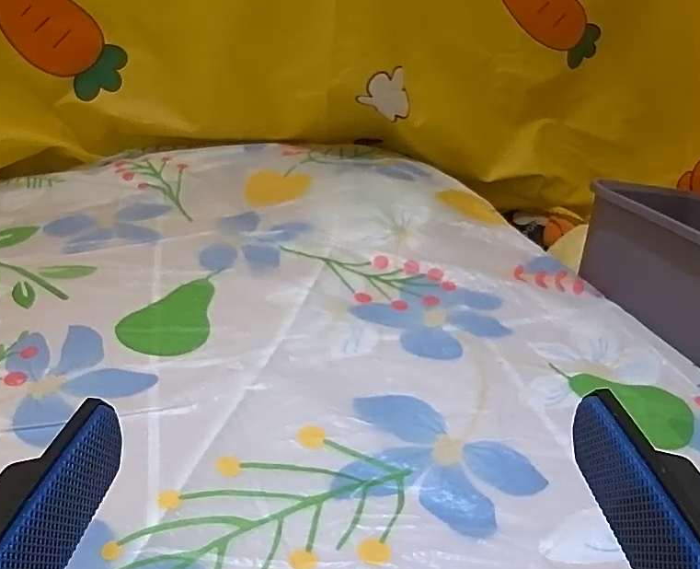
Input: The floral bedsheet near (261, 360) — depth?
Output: 313mm
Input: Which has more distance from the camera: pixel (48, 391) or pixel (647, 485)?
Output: Pixel (48, 391)
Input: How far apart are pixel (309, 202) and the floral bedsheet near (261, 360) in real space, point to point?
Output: 210mm
